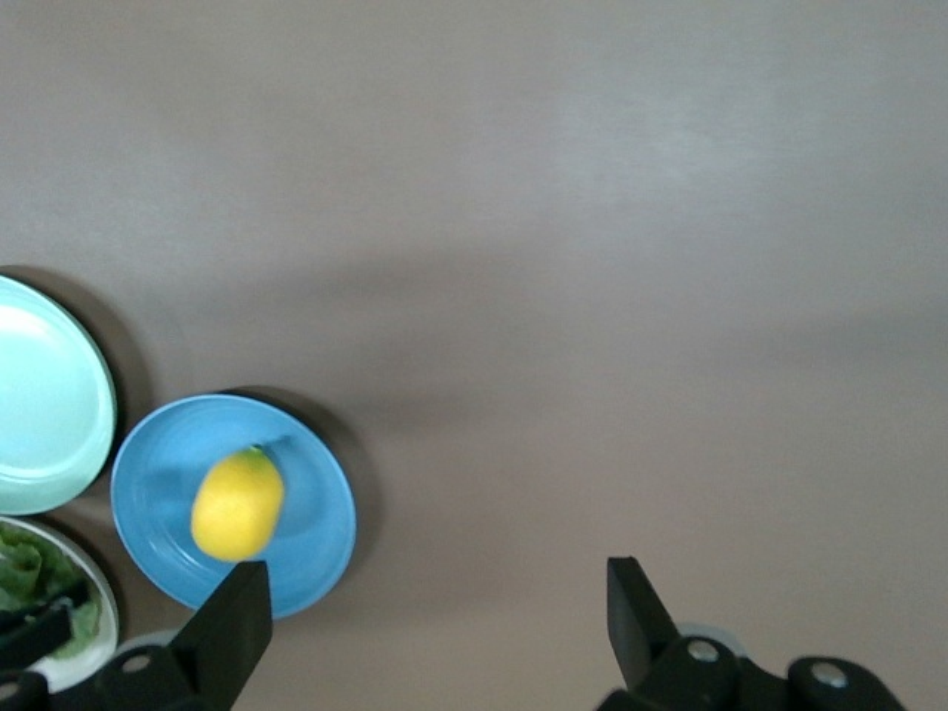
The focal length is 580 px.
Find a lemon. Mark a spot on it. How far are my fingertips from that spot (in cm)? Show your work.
Where the fingertips would meet: pixel (439, 566), depth ≈ 16.4 cm
Lemon: pixel (239, 502), depth ≈ 41.0 cm
Forward = object depth - fingertip depth = 41.0 - 16.4 = 24.6 cm
Right of the fingertips ≈ -16.1 cm
Down from the fingertips ≈ 4.5 cm
Total distance = sqrt(forward^2 + right^2 + down^2) = sqrt(24.6^2 + (-16.1)^2 + 4.5^2) = 29.7 cm
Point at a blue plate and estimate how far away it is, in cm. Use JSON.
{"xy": [166, 458], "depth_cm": 45.8}
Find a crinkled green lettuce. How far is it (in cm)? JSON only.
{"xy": [37, 569], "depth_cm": 48.7}
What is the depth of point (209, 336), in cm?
44.4
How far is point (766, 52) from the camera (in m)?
0.376
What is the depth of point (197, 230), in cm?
42.6
